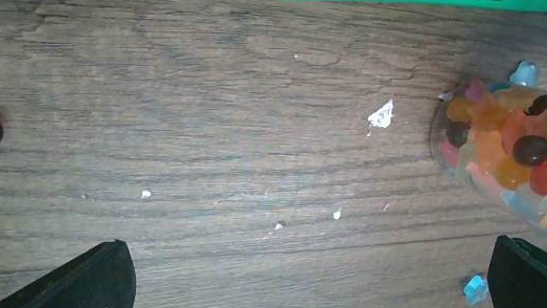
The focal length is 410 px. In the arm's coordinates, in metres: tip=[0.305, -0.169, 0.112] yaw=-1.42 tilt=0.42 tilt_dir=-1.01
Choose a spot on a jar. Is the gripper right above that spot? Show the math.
Jar: pixel (536, 163)
Where the gripper would land: (225, 134)
Error right in the image ≈ 0.121 m
Error up in the image ≈ -0.010 m
Image right, in the arm's axes = (cos(yaw), sin(yaw)) = (cos(-1.42), sin(-1.42)) = (0.150, -0.989)
Image up, in the arm's axes = (-sin(yaw), cos(yaw)) = (0.989, 0.150)
Move = error right × image right + error up × image up = 0.121 × (0.150, -0.989) + (-0.010) × (0.989, 0.150) = (0.008, -0.121) m
New position = tip + move = (0.305, -0.169) + (0.008, -0.121) = (0.313, -0.290) m
Length of the move = √(0.008² + (-0.121)²) = 0.121 m
Lined up (within 0.02 m)? 0.121 ≥ 0.02, so no
